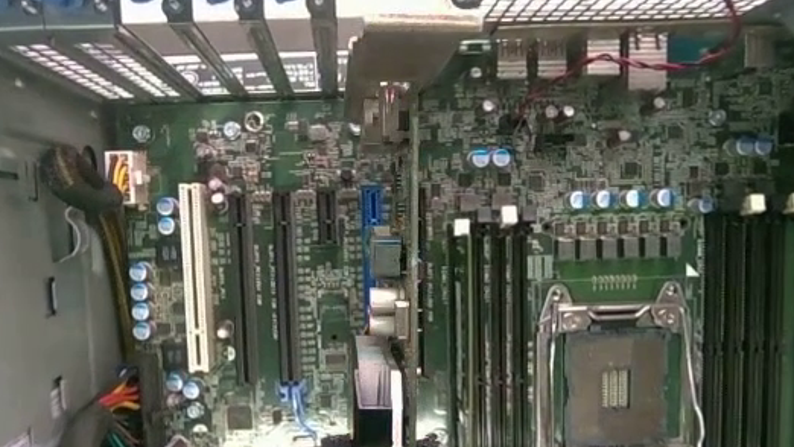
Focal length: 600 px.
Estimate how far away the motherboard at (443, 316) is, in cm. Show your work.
Actual size ≈ 31.2 cm
Endpoints: (135, 309), (786, 325)
Apparent size = √((786 - 135)² + (325 - 309)²) = 651 px
Depth = focal length × actual size / apparent size = 600 × 31.2 / 651 = 28.8 cm
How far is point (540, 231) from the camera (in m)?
0.285
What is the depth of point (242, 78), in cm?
24.0
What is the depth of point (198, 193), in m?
0.269
